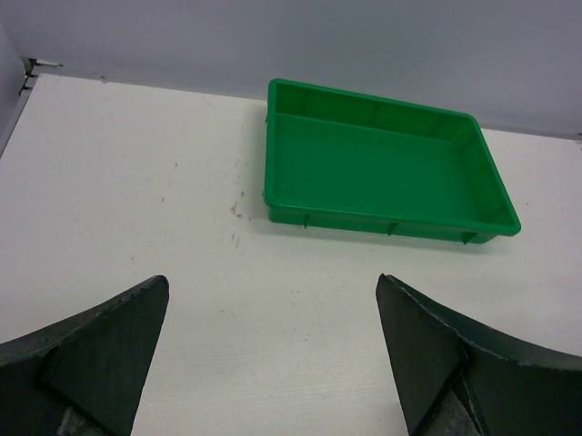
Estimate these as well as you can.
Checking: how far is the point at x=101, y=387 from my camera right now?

It's 9.3 cm away.

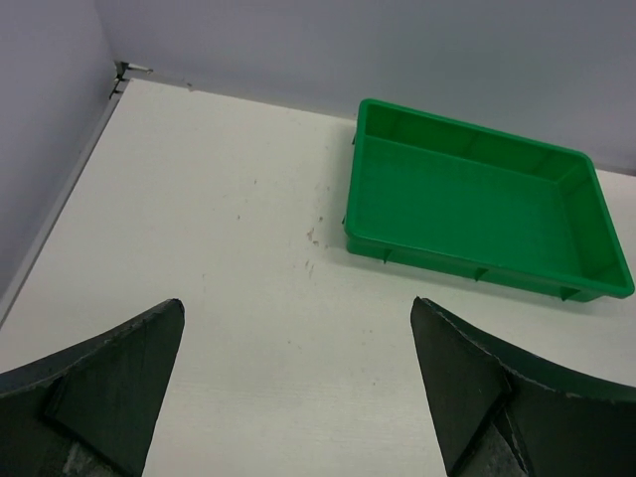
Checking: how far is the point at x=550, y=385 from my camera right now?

It's 7.2 cm away.

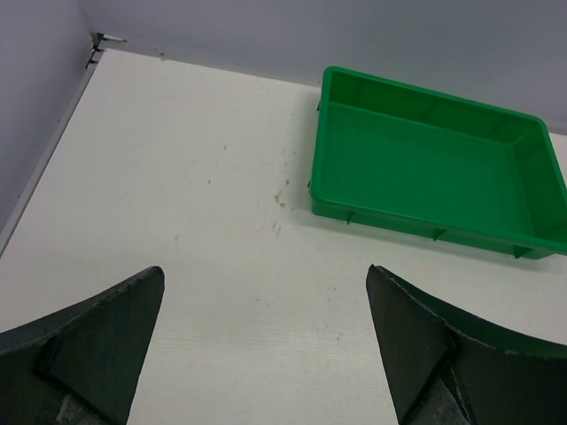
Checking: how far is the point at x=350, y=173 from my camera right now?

It's 50.7 cm away.

